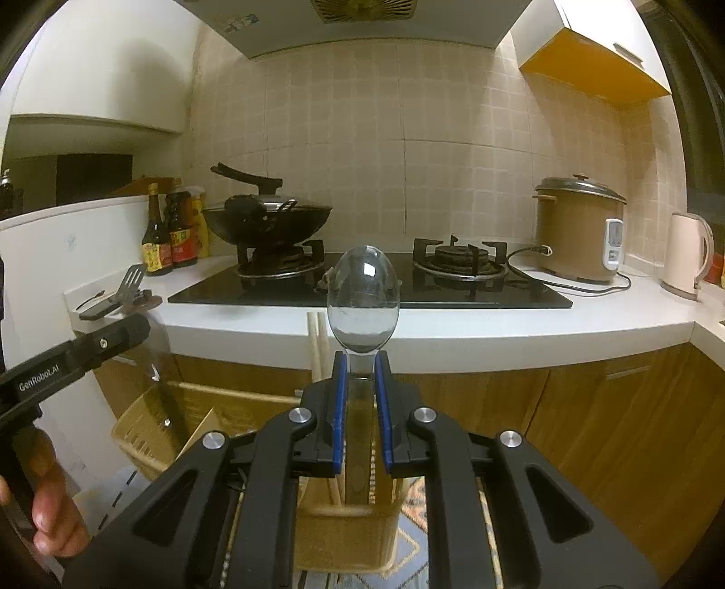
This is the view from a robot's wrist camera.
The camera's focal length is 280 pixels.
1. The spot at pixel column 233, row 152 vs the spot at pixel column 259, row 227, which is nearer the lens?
the spot at pixel column 259, row 227
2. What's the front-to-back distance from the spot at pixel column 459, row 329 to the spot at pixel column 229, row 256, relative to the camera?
56.6 centimetres
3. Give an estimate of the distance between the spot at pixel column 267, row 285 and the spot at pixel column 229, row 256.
48.8 centimetres
